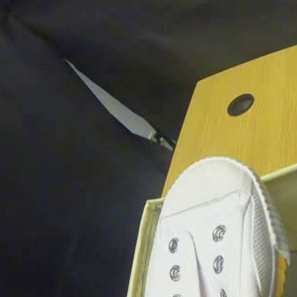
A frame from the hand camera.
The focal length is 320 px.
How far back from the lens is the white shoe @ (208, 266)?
14.4 cm
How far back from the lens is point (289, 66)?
55.9 cm
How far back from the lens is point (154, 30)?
76.0 cm
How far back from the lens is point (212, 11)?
66.2 cm
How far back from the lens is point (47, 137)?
81.7 cm
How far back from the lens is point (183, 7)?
67.8 cm
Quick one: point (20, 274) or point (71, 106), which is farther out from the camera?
point (71, 106)
